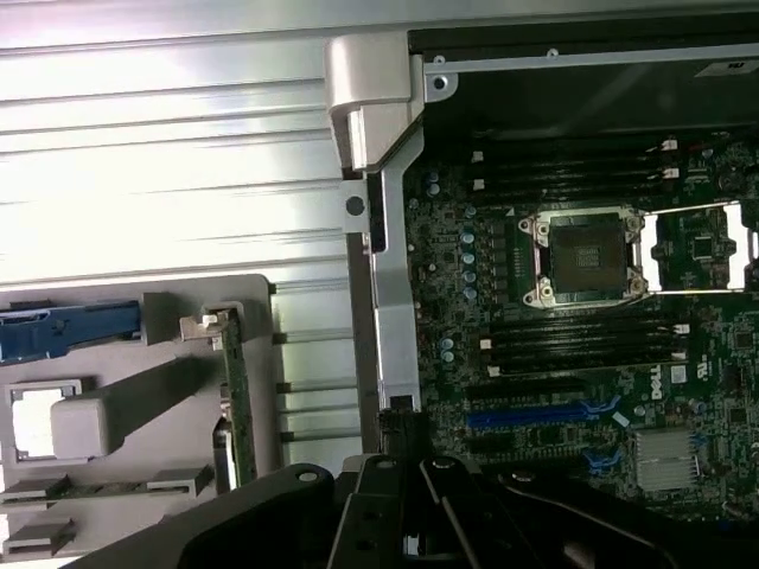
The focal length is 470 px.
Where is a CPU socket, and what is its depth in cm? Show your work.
Position in the image: (586, 255)
Edge pixels: (533, 260), (639, 254)
Size in pixels = √((639 − 533)² + (260 − 254)²) = 106 px
Physical size ≈ 8.1 cm
Distance = focal length × physical size / size in pixels = 470 × 8.1 / 106 = 35.9 cm
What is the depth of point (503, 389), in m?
0.352
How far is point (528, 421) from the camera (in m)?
0.354
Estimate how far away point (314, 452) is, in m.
0.375
